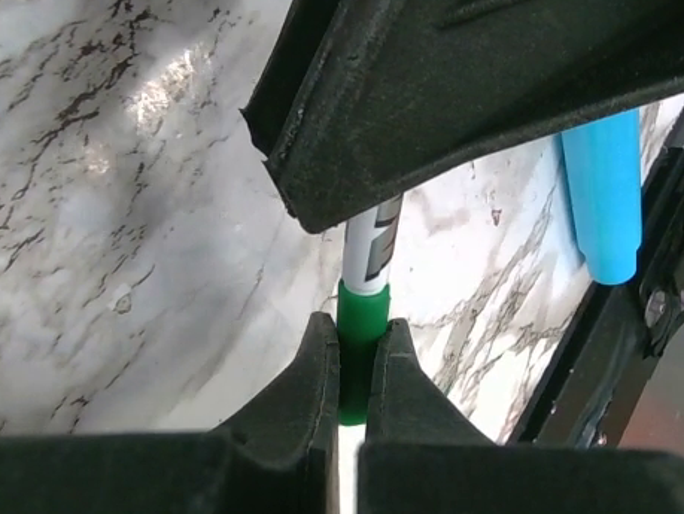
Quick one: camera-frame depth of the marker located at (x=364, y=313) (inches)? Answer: 4.8 inches.
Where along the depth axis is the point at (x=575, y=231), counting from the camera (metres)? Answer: 0.286 metres.
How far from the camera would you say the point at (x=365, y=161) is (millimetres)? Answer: 88 millimetres.
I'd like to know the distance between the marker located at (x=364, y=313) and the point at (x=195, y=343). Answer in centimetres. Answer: 5.8 centimetres.
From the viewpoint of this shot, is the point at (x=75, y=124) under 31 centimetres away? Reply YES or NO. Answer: YES.
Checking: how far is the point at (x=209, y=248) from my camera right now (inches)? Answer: 6.1 inches.
